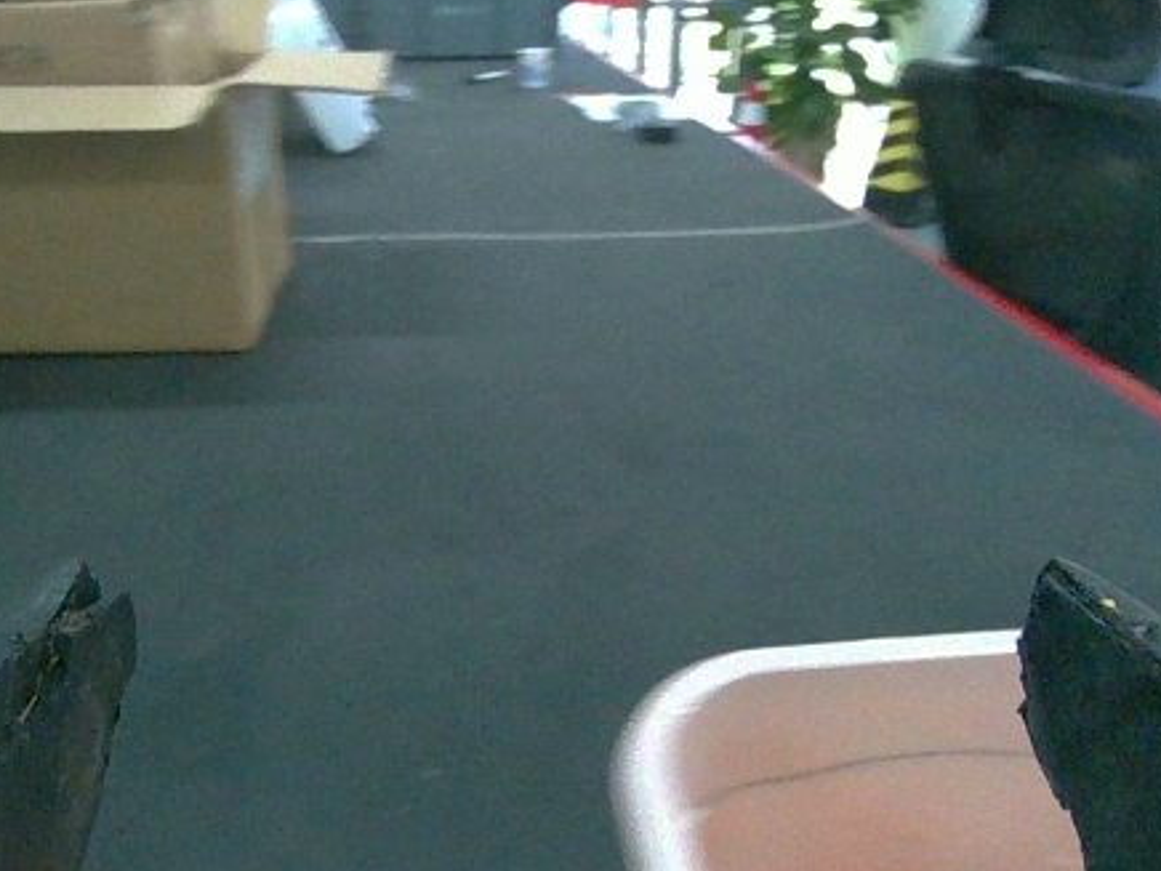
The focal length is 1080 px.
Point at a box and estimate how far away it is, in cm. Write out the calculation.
Pixel: (142, 35)
Opposite edges: (36, 4), (41, 84)
Size in pixels = sqrt((41 - 36)^2 + (84 - 4)^2) = 80 px
True size: about 6.6 cm
Depth = focal length * true size / size in pixels = 1080 * 6.6 / 80 = 89.1 cm
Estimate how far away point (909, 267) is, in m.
1.237
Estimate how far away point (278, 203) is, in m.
1.175
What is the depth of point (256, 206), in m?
1.045
